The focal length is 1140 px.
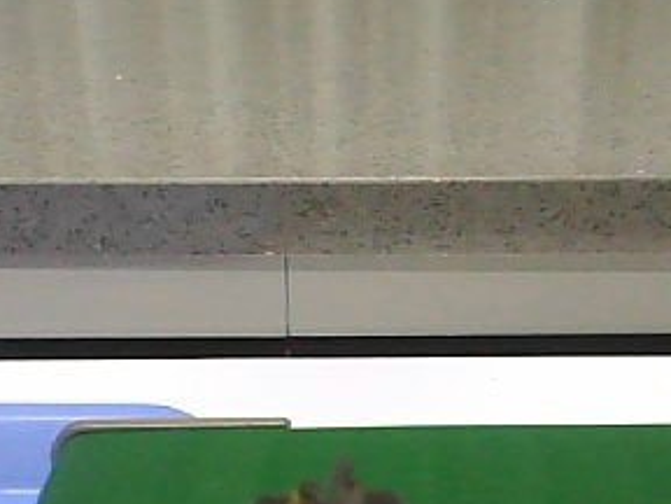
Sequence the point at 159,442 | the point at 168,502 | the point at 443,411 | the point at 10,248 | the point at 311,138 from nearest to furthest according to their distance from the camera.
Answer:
the point at 168,502 → the point at 159,442 → the point at 443,411 → the point at 10,248 → the point at 311,138

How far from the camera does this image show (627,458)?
0.363 m

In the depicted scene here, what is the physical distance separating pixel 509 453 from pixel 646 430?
0.049m

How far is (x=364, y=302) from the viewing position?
22.83 inches

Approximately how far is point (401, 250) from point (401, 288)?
2.6cm

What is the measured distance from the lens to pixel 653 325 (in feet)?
1.918

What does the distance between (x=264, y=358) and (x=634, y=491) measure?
26.6 centimetres

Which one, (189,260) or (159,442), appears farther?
(189,260)

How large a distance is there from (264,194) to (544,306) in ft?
0.505

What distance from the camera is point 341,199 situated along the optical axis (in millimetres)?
548

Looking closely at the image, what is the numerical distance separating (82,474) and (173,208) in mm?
215

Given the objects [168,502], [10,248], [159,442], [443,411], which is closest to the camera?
[168,502]

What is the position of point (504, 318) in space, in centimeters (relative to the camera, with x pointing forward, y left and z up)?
(58.4, -8.6, -3.4)

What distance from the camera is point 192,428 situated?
381 millimetres

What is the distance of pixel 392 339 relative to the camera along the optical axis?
0.592 meters

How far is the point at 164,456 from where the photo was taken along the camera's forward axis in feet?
1.199

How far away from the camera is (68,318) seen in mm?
584

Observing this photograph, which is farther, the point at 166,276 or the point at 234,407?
the point at 166,276

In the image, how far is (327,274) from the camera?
22.54 inches

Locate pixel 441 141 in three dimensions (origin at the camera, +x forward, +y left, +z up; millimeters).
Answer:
(599, -55, 57)

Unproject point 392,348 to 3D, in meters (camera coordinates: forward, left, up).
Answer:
(0.589, -0.030, -0.050)

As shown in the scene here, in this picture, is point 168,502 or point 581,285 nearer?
point 168,502

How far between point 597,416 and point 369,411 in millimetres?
104
